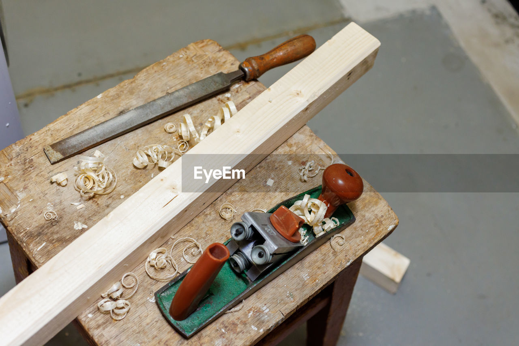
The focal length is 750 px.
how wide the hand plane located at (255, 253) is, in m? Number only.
0.061

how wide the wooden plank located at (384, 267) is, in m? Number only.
0.053

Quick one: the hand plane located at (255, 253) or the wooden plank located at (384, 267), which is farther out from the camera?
wooden plank

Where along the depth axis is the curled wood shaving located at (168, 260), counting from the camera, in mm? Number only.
713

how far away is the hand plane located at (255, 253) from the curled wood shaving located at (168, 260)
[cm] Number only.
9.6

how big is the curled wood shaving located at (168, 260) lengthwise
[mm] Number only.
58

